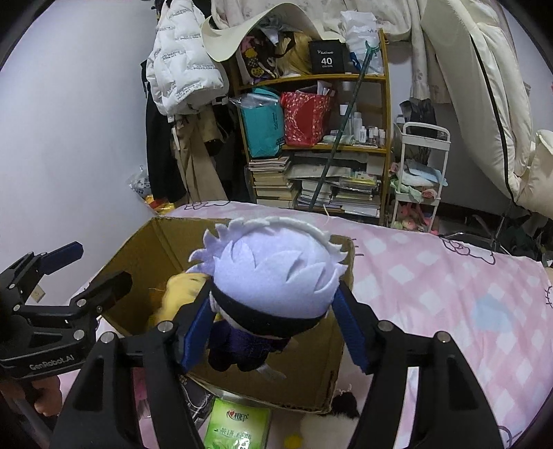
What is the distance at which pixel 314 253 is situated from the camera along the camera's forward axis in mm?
93

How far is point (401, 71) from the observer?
2.334 ft

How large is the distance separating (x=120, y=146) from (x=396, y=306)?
1320mm

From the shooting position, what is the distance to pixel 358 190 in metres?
0.952

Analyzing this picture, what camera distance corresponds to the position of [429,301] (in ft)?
0.718

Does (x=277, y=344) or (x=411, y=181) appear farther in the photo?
(x=411, y=181)

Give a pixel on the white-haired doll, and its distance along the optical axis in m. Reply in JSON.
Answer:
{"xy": [276, 272], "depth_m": 0.087}

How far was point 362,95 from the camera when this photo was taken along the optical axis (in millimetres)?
863

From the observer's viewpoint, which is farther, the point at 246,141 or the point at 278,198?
the point at 278,198

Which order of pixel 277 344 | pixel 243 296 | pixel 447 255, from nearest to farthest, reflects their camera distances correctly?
pixel 243 296
pixel 277 344
pixel 447 255

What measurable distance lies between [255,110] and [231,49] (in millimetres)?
298

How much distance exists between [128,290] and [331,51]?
97.9cm

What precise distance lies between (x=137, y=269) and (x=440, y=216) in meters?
1.422

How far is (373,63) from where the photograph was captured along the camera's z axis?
589 mm

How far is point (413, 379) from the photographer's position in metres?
0.150

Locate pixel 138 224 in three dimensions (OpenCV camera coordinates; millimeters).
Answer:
(-836, -29, 1108)

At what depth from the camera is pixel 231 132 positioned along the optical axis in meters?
1.093

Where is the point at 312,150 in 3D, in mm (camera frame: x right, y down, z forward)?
(177, -374, 947)
